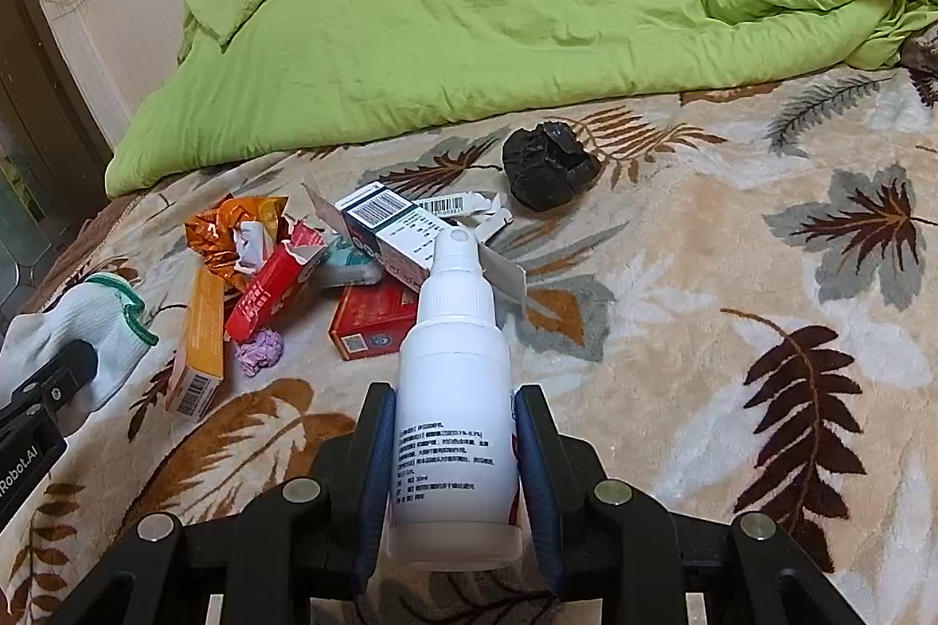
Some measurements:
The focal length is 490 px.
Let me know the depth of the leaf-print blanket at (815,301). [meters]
The leaf-print blanket at (815,301) lies at roughly 0.201 meters from the camera.

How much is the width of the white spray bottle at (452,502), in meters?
From the image, the width of the white spray bottle at (452,502) is estimated at 0.026 meters.

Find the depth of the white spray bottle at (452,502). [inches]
The camera sees the white spray bottle at (452,502) at a depth of 3.6 inches.

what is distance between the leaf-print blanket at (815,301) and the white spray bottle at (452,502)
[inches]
As the crow flies, the leaf-print blanket at (815,301) to the white spray bottle at (452,502) is 8.7 inches.

